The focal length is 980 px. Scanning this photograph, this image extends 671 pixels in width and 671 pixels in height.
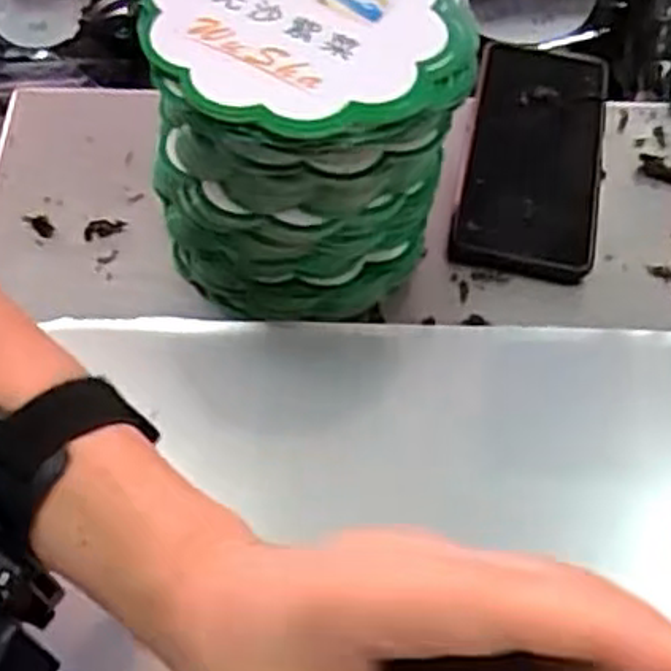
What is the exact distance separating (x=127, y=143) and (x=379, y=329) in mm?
193

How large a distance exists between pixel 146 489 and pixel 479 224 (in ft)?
0.941

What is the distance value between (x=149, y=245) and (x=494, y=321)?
0.187m

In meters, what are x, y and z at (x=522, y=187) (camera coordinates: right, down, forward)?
(0.104, -0.082, 0.543)

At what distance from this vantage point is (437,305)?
1.684 feet

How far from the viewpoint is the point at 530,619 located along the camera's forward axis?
21.7 cm

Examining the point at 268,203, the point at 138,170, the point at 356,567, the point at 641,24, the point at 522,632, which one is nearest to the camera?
the point at 522,632

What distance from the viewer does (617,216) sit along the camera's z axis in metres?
0.552

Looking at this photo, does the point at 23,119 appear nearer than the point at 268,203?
No

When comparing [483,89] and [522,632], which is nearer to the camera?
[522,632]

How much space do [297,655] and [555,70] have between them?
0.440 meters

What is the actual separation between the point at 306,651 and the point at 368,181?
248 mm

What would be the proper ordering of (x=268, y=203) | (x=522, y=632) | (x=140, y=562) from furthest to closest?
(x=268, y=203), (x=140, y=562), (x=522, y=632)

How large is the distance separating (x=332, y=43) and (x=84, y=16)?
2.096ft

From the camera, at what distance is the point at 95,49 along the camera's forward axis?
0.991m

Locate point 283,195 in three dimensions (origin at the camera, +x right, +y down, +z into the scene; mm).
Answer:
(-24, -64, 445)

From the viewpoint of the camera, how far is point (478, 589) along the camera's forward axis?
0.728 ft

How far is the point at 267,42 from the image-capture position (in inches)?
16.19

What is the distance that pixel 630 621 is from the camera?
20.9cm

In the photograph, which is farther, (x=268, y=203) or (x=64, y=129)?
(x=64, y=129)

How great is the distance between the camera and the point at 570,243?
523mm

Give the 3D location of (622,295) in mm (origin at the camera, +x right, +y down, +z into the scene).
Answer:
(152, -22, 527)

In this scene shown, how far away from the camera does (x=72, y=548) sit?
0.298m
